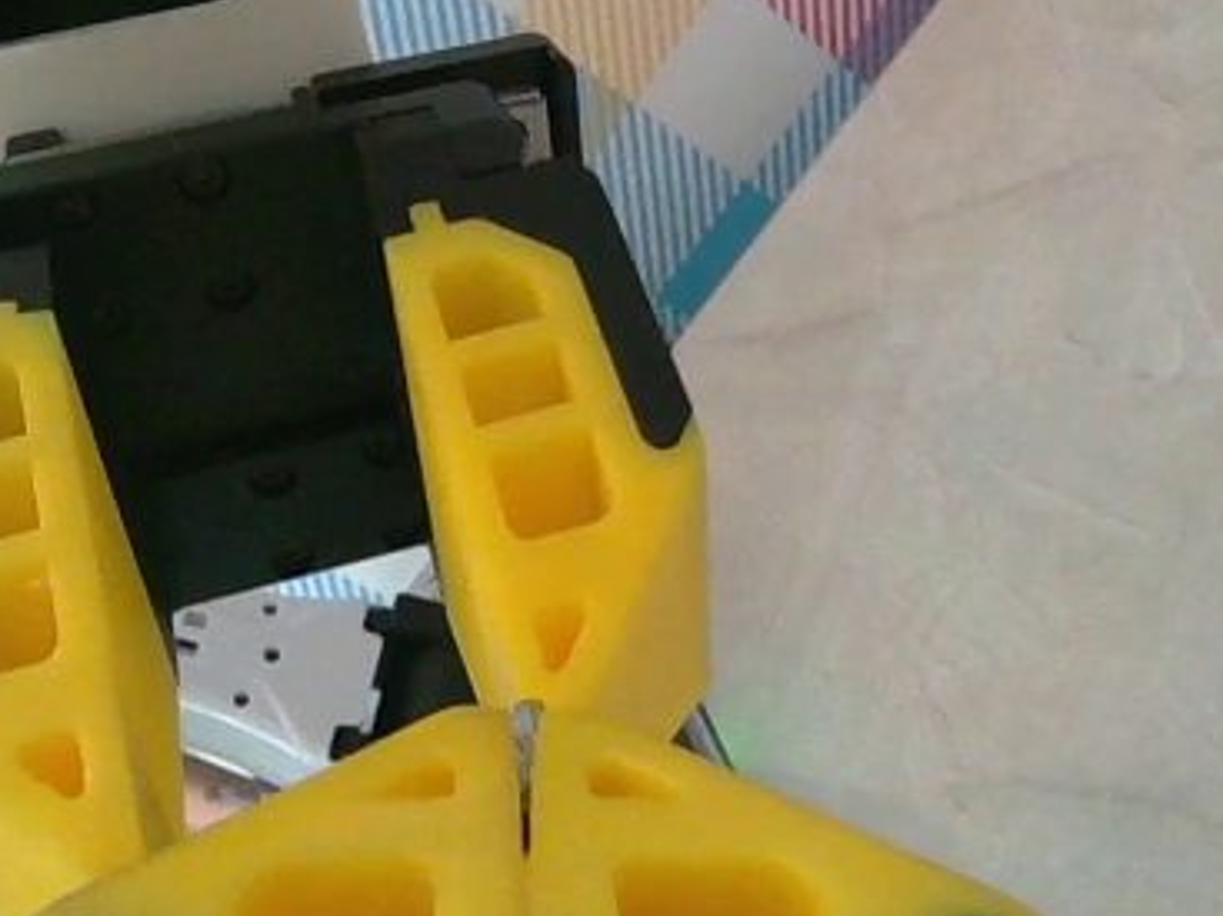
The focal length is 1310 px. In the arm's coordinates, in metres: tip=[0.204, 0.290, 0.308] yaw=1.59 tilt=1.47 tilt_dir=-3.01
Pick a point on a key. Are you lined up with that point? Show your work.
Key: pixel (524, 741)
Going straight down, the gripper lands: below the image
Offset right in the image ≈ 0.007 m
Offset up in the image ≈ -0.002 m
Image right, in the arm's axes = (cos(yaw), sin(yaw)) = (cos(1.59), sin(1.59)) = (-0.019, 1.000)
Image up, in the arm's axes = (-sin(yaw), cos(yaw)) = (-1.000, -0.019)
Move = offset right * image right + offset up * image up = 0.007 * (-0.019, 1.000) + (-0.002) * (-1.000, -0.019) = (0.002, 0.007) m
New position = tip + move = (0.204, 0.290) + (0.002, 0.007) = (0.206, 0.297) m
Distance to move = sqrt(0.002^2 + 0.007^2) = 0.007 m
Lined up (within 0.02 m)? 0.007 < 0.02, so yes
